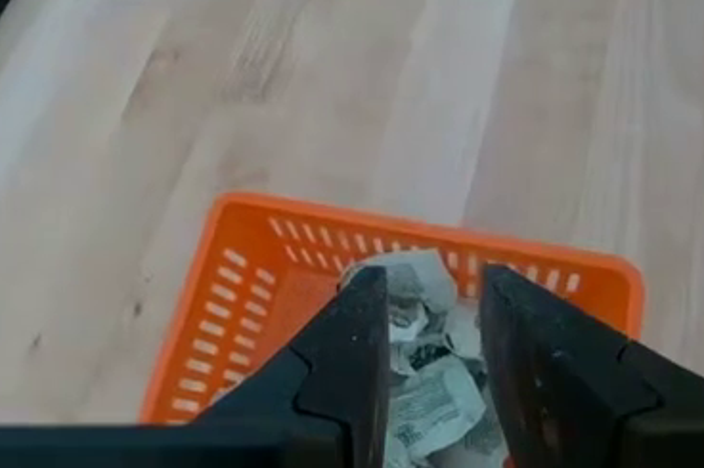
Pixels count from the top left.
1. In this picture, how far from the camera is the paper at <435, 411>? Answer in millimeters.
about 218mm
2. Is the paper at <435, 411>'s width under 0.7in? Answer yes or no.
no
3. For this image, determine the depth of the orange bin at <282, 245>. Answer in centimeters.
about 25.6cm
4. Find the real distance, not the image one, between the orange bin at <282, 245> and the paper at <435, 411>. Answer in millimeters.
about 89mm
